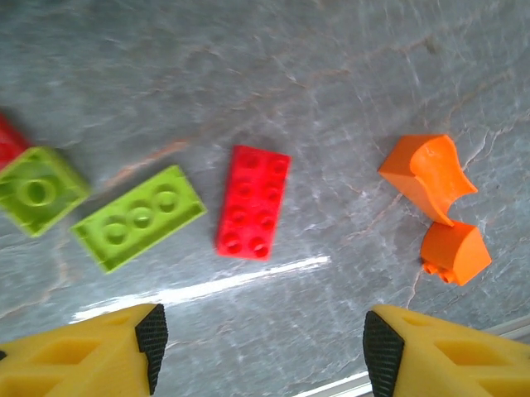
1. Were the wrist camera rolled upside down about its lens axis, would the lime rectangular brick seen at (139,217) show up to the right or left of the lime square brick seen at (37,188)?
left
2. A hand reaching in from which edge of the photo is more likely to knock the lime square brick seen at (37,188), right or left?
left
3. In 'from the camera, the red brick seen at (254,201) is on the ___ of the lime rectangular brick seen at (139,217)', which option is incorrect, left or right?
left
